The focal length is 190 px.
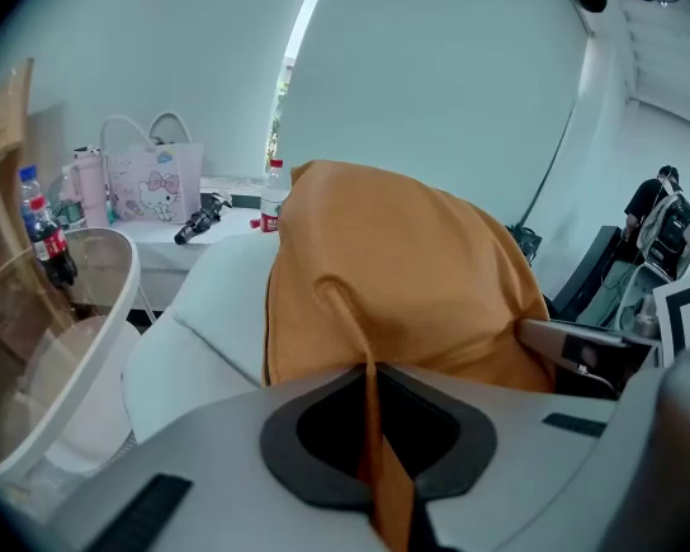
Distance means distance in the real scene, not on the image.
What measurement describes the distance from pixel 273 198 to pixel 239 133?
0.35m

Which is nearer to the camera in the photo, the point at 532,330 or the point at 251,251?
the point at 532,330

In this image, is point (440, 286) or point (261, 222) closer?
point (440, 286)

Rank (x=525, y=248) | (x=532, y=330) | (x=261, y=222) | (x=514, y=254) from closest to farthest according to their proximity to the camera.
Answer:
(x=532, y=330) → (x=514, y=254) → (x=261, y=222) → (x=525, y=248)

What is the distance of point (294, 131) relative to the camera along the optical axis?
1.708 ft

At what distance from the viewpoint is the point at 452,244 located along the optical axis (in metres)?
0.14

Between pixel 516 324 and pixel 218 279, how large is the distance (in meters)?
0.43

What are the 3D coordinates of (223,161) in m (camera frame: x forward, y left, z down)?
(0.589, 0.456, -0.415)

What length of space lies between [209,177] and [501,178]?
143.9cm

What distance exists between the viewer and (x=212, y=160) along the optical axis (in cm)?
57.2

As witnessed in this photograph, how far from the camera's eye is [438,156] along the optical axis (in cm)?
67.2

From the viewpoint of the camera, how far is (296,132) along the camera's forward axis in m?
0.52

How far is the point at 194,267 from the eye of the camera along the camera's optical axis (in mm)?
313

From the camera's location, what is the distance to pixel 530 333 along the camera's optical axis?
0.13m

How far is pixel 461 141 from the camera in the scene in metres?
0.64

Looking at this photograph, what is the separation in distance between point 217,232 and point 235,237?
0.23 m

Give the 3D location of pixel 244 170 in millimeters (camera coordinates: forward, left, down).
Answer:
(641, 393, -398)

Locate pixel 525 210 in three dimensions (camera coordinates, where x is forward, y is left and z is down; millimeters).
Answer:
(1035, -1361, -507)

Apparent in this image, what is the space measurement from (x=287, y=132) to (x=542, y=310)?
0.74 meters

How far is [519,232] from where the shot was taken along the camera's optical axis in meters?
1.02

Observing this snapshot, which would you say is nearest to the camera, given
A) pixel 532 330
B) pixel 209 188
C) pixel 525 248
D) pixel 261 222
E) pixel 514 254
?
pixel 532 330

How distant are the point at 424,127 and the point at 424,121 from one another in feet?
0.08

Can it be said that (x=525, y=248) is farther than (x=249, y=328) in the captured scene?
Yes
